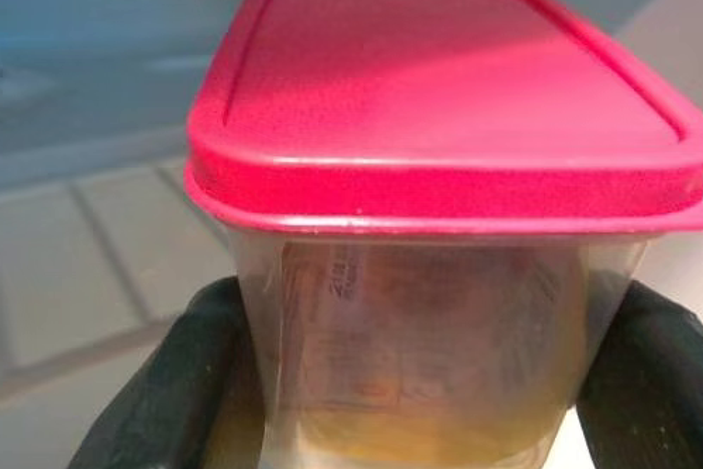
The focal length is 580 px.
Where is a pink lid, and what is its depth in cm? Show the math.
Pixel: (371, 102)
Opposite edges: (197, 99), (693, 107)
Span in pixels = √((693 - 197)² + (107 - 99)²) = 496 px
Physical span ≈ 6.5 cm
Depth = focal length × physical span / span in pixels = 580 × 6.5 / 496 = 7.6 cm
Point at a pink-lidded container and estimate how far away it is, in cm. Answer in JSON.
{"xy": [443, 171], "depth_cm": 6.0}
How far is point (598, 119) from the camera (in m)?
0.073
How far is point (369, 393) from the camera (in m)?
0.091
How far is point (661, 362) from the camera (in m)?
0.070
